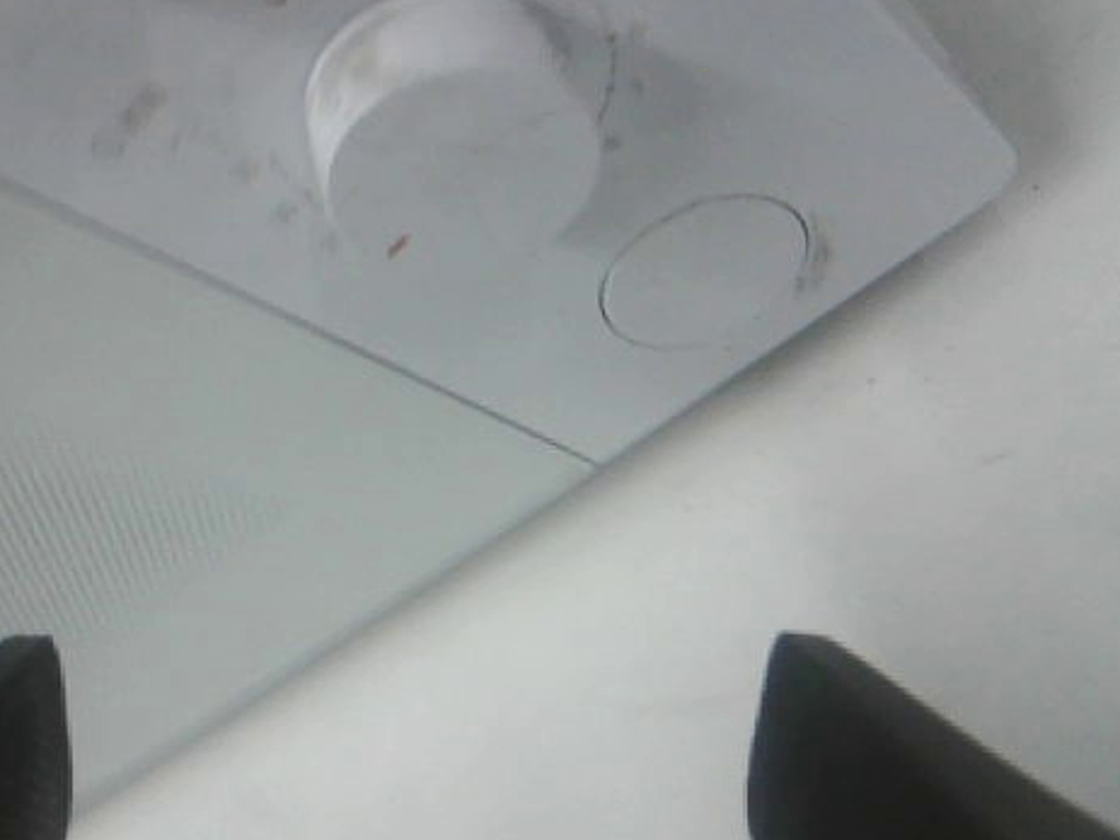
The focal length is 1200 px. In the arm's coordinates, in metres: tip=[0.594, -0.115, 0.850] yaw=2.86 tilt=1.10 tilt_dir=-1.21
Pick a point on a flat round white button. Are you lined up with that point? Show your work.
Flat round white button: pixel (705, 269)
Where the gripper would land if lowered vertically: (929, 810)
Gap right in the image ≈ -0.004 m
Gap up in the image ≈ 0.084 m
Image right, in the arm's axes = (cos(yaw), sin(yaw)) = (cos(2.86), sin(2.86)) = (-0.961, 0.278)
Image up, in the arm's axes = (-sin(yaw), cos(yaw)) = (-0.278, -0.961)
Move = gap right × image right + gap up × image up = -0.004 × (-0.961, 0.278) + 0.084 × (-0.278, -0.961) = (-0.020, -0.082) m
New position = tip + move = (0.594, -0.115) + (-0.020, -0.082) = (0.574, -0.197) m
Distance to move = √((-0.020)² + (-0.082)²) = 0.084 m
Lined up (within 0.02 m)? 0.084 ≥ 0.02, so no
